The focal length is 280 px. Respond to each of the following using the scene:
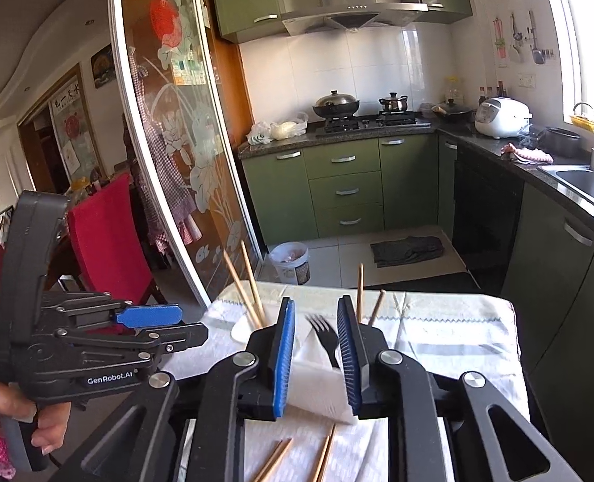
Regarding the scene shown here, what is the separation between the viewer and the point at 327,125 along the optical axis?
1.791m

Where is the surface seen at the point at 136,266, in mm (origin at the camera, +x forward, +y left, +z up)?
(1188, 792, -124)

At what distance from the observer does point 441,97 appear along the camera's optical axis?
179.7 cm

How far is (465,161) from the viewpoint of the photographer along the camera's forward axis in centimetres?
118.1

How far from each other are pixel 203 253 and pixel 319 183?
2.980 feet

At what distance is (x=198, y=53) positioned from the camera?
1211mm

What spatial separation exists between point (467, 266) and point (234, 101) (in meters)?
1.883

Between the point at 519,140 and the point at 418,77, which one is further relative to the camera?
the point at 418,77

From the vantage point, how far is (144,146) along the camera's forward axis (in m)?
0.790

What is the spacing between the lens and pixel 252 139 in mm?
1840

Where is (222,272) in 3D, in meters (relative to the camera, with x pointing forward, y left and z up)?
(1.350, 0.377, -0.159)

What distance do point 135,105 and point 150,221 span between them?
67.6cm

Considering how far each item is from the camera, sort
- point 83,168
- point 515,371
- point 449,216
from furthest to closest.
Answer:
point 83,168
point 449,216
point 515,371

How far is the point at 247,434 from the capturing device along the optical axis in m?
0.312

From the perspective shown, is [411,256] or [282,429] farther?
[411,256]

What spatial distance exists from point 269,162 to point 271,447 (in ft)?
5.317

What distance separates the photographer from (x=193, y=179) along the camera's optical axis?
1174 mm

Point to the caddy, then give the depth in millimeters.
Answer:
(315,388), 262 millimeters

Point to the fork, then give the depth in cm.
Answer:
[326,335], 28.9 cm
